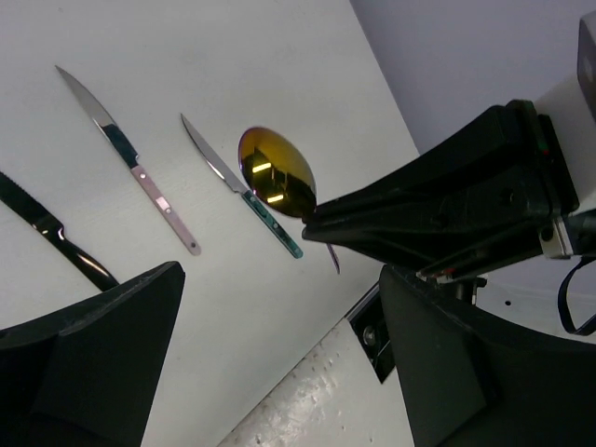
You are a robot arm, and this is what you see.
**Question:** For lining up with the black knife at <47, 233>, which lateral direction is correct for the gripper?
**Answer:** left

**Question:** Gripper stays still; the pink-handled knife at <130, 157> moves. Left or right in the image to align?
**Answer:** right

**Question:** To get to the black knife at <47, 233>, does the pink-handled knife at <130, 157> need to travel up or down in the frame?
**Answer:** down

